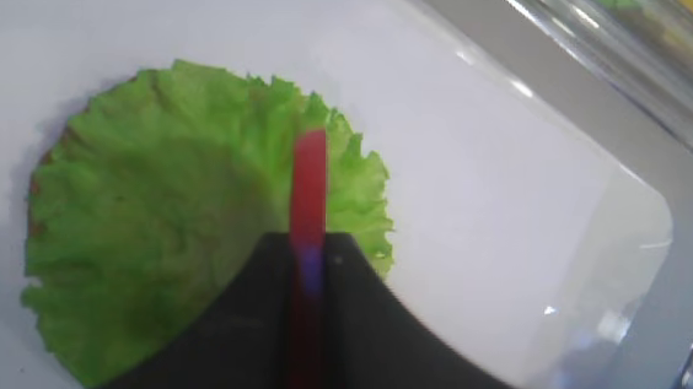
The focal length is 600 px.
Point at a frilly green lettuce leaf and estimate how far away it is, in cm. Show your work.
Position in the image: (183, 223)
Edges: (26, 263), (361, 139)
Apparent size = √((361 − 26)² + (263 − 139)²) = 357 px
Real size ≈ 11.0 cm
Depth = focal length × real size ÷ apparent size = 600 × 11.0 ÷ 357 = 18.5 cm
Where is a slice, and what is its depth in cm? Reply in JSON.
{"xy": [309, 198], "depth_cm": 12.0}
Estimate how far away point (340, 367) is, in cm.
7.8
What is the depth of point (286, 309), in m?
0.098
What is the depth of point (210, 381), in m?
0.066
